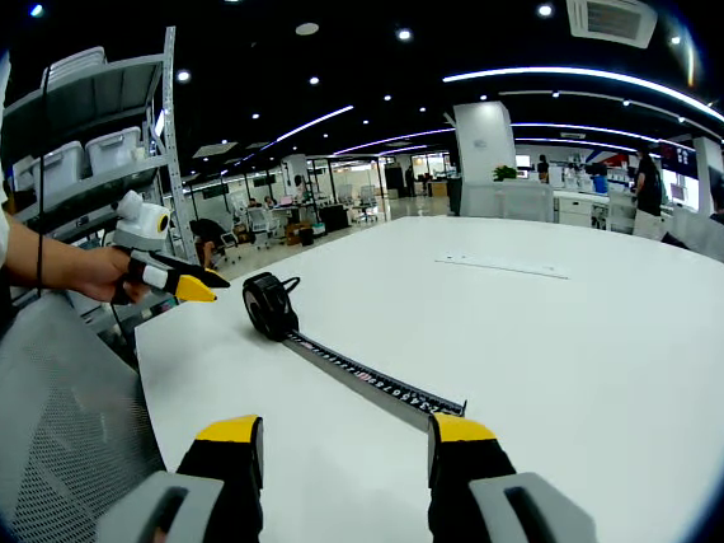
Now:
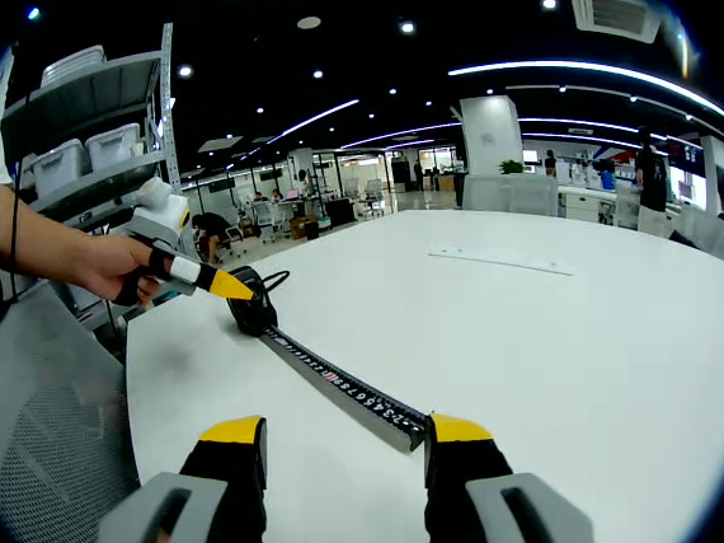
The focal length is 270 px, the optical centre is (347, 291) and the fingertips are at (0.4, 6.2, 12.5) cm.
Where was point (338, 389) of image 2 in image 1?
[373, 387]
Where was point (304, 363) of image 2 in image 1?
[334, 365]
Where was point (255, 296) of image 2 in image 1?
[279, 302]
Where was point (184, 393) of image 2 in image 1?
[211, 398]
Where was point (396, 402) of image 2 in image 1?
[431, 395]
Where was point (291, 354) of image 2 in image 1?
[319, 357]
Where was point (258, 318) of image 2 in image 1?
[280, 323]
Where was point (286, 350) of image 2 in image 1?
[313, 353]
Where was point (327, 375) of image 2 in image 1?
[360, 375]
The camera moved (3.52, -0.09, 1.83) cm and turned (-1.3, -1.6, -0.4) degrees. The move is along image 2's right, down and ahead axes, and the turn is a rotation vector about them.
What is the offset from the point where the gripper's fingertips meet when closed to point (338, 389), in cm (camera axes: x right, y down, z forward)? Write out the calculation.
Same point in image 1: (373, 387)
Lens distortion: small
Corrected for the turn = (373, 387) rotated by (1.3, 1.6, 0.4) degrees = (380, 381)
Parallax in x = 380 - 338 = 42 px
Pixels from centre = 380 - 347 = 33 px
Depth = (focal length × move right - pixels from centre × move ahead) / parallax = (270 × 3.52 - 33 × 1.83) / 42 = (950.4 - 60.39) / 42 = 890.01 / 42 = 21.2 cm
Right of the camera ≈ -0.7 cm
Down from the camera ≈ 8.1 cm
Offset = (right, down, depth) - fingertips = (-0.7, 8.1, 21.2) - (0.4, 6.2, 12.5) = (-1.1, 1.9, 8.7) cm
Between the fingers? no
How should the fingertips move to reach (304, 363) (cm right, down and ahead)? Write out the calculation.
Same point in image 1: (334, 365)
Lens distortion: small
Corrected for the turn = (334, 365) rotated by (1.3, 1.6, 0.4) degrees = (341, 358)
Parallax in x = 341 - 304 = 37 px
Pixels from centre = 341 - 347 = -6 px
Depth = (focal length × move right - pixels from centre × move ahead) / parallax = (270 × 3.52 - (-6) × 1.83) / 37 = (950.4 - (-10.98)) / 37 = 961.38 / 37 = 26.0 cm
Right of the camera ≈ -4.3 cm
Down from the camera ≈ 7.1 cm
Offset = (right, down, depth) - fingertips = (-4.3, 7.1, 26.0) - (0.4, 6.2, 12.5) = (-4.7, 0.9, 13.5) cm
Between the fingers? no
